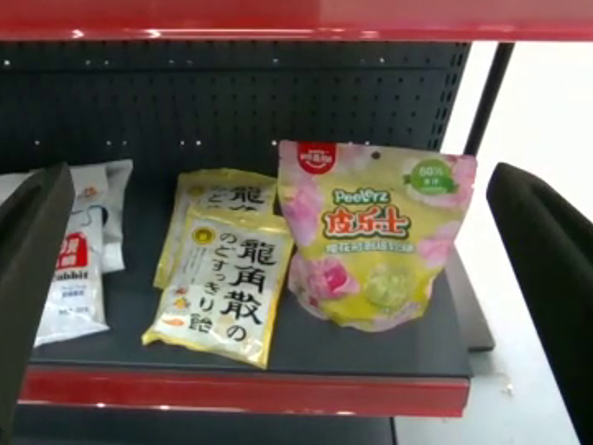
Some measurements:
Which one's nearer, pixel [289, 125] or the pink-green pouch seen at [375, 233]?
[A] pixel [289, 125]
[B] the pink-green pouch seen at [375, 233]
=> B
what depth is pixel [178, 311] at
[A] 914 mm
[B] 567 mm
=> B
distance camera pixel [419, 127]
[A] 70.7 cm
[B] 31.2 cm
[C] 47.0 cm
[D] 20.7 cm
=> A
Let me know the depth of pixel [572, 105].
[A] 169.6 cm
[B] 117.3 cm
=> A
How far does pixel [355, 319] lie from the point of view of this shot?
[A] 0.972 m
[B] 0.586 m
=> B
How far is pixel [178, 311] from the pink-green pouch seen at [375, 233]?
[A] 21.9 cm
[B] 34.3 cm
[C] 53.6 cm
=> A
